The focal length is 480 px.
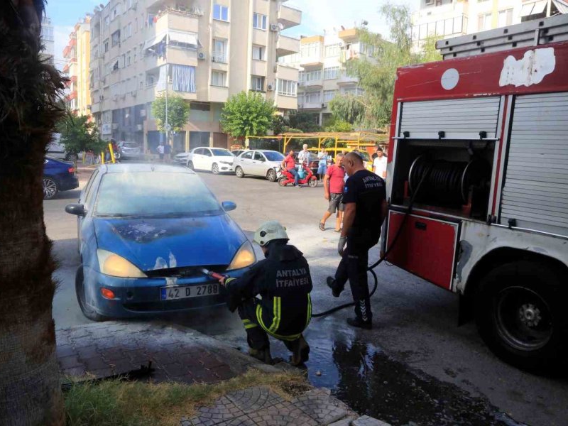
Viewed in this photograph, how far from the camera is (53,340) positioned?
2.23 meters

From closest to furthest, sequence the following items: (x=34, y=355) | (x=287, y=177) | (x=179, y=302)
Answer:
(x=34, y=355), (x=179, y=302), (x=287, y=177)

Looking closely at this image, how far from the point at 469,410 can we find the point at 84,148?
2052 cm

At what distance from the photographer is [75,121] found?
2.35 m

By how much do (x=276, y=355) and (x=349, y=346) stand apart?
2.37ft

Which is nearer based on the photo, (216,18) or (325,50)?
(216,18)

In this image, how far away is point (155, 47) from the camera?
15.8 meters

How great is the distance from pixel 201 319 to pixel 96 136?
59.6 ft

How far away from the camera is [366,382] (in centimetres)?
383

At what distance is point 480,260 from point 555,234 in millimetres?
732

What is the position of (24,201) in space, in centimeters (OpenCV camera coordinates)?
(-106, -5, 197)

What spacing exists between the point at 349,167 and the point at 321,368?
2.28 metres

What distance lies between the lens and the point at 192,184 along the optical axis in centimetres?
602

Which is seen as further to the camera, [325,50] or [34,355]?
[325,50]

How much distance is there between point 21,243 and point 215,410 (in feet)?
5.21

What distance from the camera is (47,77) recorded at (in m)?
1.91

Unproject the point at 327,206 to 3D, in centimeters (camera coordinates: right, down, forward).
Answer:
(135, -21, 1477)

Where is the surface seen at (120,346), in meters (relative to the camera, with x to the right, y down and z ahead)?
(-1.33, 1.09, 3.91)

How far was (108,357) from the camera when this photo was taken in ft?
12.1

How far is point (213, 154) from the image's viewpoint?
25.4 meters

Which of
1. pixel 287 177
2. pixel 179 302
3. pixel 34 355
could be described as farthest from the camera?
pixel 287 177

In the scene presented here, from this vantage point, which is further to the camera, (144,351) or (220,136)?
(220,136)

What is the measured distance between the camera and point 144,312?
4363mm
